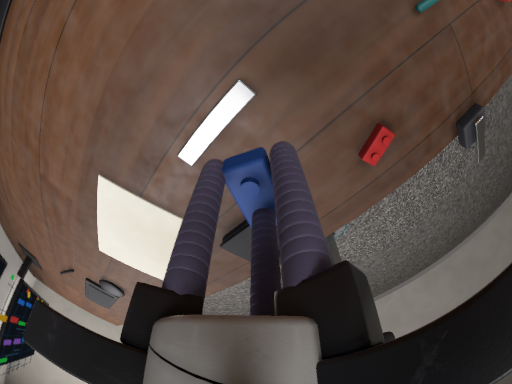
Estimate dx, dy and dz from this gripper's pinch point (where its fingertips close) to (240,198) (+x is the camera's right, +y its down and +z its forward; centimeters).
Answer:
(-0.9, 1.8, -0.9)

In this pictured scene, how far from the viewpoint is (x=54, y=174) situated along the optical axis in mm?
286

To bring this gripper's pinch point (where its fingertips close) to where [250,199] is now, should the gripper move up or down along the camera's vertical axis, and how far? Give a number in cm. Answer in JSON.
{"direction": "down", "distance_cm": 1.9}

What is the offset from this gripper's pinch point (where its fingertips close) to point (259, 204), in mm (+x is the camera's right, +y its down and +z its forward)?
(4, 22, -5)

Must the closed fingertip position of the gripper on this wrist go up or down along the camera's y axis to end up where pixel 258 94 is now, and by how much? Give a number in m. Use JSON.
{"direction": "up", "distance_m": 0.105}

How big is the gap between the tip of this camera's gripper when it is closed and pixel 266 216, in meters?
0.033

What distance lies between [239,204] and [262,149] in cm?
4.0

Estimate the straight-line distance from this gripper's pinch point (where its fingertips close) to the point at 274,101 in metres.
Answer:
0.134

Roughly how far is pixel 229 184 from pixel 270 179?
0.026m

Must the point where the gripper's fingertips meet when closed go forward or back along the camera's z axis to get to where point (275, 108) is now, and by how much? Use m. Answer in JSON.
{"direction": "forward", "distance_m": 0.094}

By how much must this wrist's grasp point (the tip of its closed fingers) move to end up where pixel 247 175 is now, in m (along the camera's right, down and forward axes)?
(-0.003, 0.004, -0.020)

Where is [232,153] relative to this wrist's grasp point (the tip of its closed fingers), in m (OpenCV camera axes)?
(-0.031, -0.040, 0.134)

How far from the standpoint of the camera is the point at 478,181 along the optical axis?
1.174m

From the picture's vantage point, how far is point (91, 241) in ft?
1.421

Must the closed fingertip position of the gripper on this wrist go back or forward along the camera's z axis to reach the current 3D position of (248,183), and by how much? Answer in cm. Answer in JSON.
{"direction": "back", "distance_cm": 2.3}

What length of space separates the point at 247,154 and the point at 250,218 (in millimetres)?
47

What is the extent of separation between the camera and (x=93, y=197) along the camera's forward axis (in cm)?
32.7

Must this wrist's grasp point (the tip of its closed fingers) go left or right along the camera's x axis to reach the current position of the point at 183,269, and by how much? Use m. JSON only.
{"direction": "left", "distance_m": 0.024}

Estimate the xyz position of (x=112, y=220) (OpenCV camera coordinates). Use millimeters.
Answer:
(-319, 63, 361)

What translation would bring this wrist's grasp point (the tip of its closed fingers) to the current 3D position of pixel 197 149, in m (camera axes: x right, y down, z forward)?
(-0.079, -0.045, 0.123)
